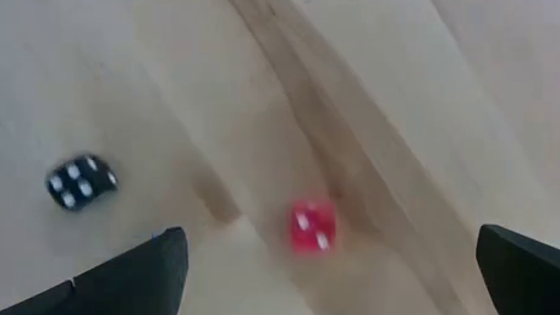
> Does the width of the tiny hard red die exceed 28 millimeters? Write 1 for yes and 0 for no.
0
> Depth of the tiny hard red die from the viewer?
128 millimeters
